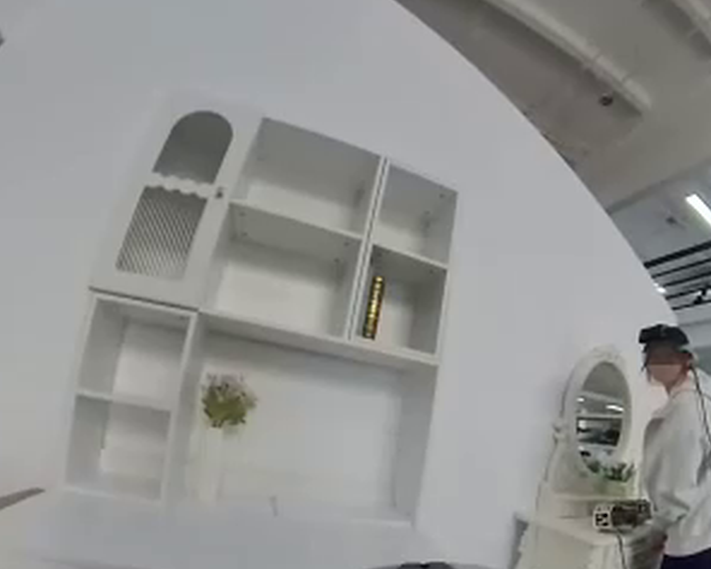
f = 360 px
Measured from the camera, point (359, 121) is 1.55 m away.
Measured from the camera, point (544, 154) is 1.89 m away.
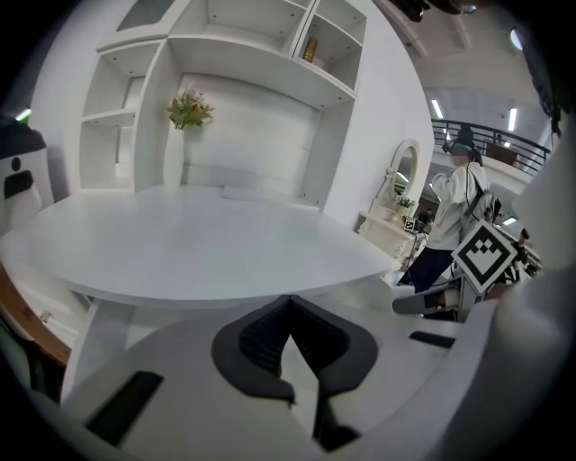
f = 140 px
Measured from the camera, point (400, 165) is 1.07 m away.
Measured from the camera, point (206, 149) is 0.49 m away.
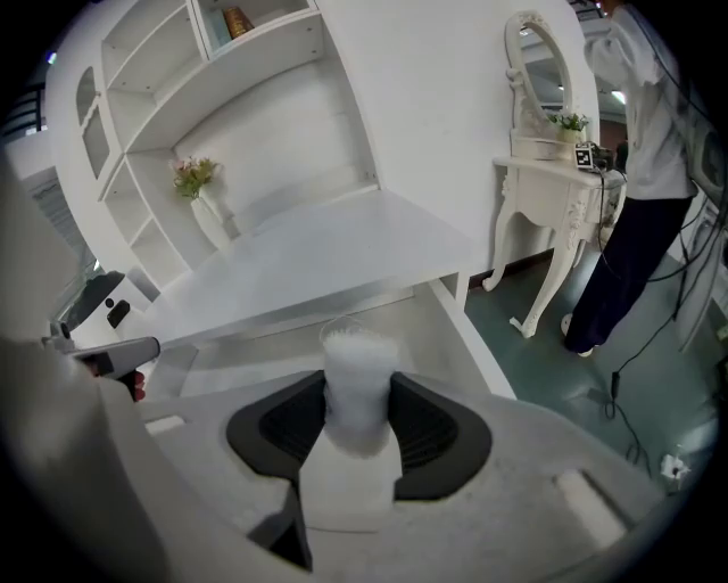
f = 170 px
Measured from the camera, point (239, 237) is 0.59 m away.
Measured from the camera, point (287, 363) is 0.25 m away.
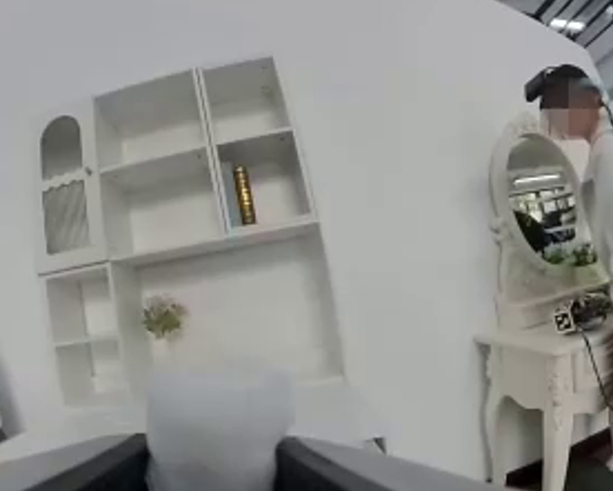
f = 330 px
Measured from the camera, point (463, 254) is 1.40 m away.
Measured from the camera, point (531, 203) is 1.52 m away.
